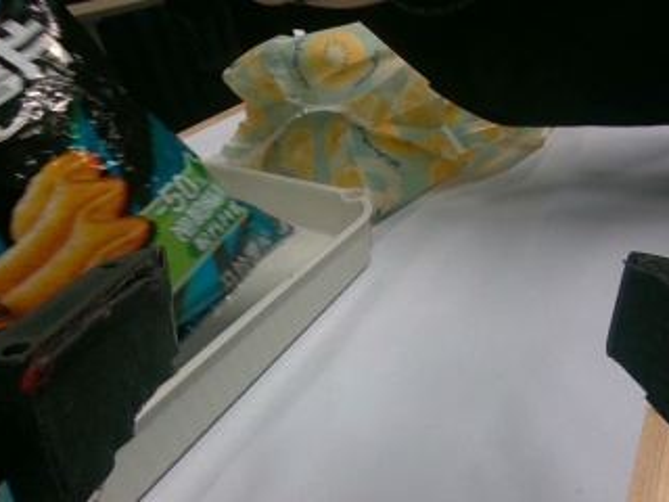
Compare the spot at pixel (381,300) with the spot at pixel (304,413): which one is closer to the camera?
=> The spot at pixel (304,413).
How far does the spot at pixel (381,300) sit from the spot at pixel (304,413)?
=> ~0.082 m.
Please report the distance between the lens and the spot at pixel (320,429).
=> ~0.199 m.
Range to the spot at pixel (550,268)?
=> ~0.262 m.
